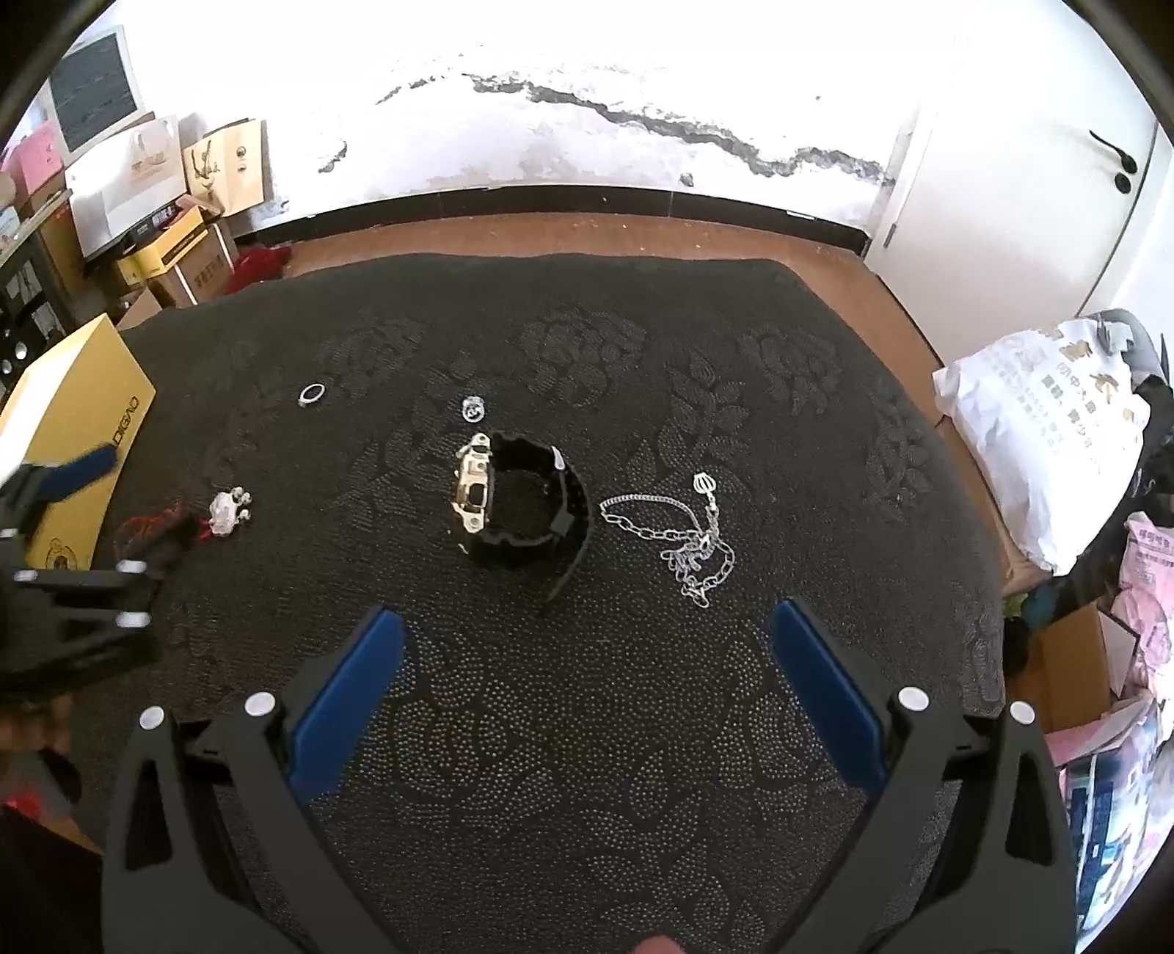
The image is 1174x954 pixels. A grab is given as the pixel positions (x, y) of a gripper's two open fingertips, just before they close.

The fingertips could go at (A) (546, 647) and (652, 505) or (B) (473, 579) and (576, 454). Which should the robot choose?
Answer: B

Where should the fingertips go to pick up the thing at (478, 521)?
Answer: [[475, 581], [555, 440]]

